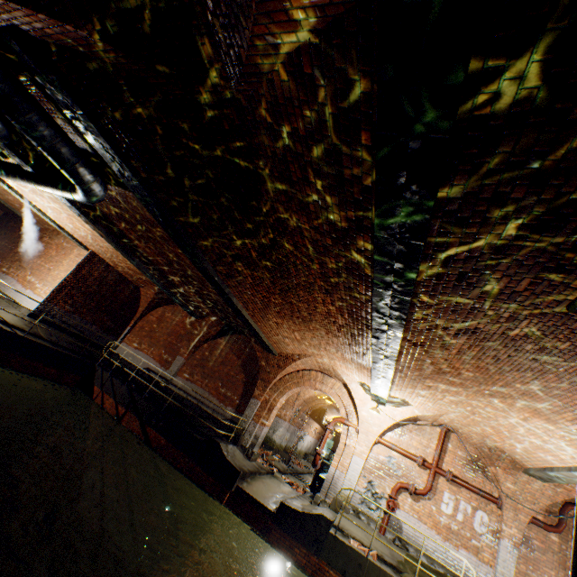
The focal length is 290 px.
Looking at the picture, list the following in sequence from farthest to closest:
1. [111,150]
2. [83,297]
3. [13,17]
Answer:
[83,297] → [111,150] → [13,17]

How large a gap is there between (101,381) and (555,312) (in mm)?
16063

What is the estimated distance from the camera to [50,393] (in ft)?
41.3

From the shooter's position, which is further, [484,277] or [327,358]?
[327,358]

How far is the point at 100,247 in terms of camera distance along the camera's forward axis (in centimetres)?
1398

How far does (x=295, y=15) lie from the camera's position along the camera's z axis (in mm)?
2199

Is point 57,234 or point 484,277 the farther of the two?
point 57,234

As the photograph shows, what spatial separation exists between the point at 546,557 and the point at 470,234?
12.3m

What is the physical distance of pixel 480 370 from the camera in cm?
598

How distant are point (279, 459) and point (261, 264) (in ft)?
49.2

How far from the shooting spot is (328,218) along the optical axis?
4.12 meters

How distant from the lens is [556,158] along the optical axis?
224cm

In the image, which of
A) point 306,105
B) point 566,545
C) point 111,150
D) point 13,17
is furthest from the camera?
point 566,545

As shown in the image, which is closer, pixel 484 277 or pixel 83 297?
pixel 484 277

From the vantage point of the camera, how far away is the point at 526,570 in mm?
8961

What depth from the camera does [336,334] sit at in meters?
8.23

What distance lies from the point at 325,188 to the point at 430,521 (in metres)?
12.2

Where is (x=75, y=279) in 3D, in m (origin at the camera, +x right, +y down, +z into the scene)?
(-10.49, -0.47, 14.19)

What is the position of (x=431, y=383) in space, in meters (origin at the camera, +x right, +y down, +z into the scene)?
(3.81, 2.54, 7.70)

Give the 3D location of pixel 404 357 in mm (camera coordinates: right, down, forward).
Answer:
(2660, 1584, 6625)

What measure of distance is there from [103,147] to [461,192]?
17.9 ft

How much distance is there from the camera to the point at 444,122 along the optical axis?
2.12 m

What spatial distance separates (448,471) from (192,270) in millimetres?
11688
